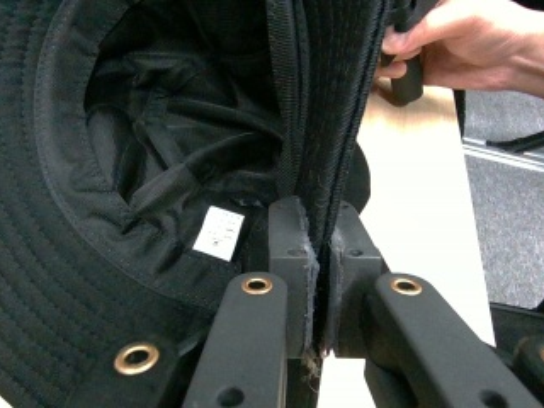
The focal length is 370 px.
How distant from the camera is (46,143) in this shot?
0.678 feet

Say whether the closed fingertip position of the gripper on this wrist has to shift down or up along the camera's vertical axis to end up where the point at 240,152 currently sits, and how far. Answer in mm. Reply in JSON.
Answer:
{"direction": "up", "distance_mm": 41}

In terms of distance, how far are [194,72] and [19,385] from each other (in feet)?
0.657

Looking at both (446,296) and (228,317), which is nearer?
(228,317)

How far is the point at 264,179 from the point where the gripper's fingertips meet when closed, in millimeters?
127

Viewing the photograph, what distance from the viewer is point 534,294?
0.974m

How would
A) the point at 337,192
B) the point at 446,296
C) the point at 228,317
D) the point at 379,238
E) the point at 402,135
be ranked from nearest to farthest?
the point at 228,317 → the point at 337,192 → the point at 446,296 → the point at 379,238 → the point at 402,135

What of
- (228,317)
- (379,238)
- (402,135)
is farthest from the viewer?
(402,135)

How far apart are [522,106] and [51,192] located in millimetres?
1834

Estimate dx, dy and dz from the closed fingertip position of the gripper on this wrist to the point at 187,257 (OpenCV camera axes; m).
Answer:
(-0.057, 0.022, 0.090)

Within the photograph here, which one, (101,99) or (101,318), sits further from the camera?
(101,99)

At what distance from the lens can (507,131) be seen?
1418mm

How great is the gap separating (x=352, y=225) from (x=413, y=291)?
0.026 metres

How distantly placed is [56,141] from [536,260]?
4.026ft

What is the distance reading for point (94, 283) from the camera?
0.182 metres

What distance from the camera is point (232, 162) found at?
23.9cm

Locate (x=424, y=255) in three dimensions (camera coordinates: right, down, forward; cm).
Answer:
(9.1, 3.1, 22.0)

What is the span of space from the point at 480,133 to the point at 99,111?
4.876ft

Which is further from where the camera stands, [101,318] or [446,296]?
[446,296]

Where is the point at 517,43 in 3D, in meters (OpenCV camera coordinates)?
(0.166, -0.109, 0.246)

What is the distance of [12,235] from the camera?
0.589 feet

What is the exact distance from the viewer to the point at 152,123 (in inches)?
9.64

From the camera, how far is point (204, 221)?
0.218 metres

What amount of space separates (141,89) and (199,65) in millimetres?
43

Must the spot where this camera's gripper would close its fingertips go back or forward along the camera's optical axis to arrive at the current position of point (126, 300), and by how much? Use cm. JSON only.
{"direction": "forward", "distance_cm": 6.8}

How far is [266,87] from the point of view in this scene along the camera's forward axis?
0.247 m

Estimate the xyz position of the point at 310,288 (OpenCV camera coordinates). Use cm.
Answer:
(0.8, 1.8, 8.0)
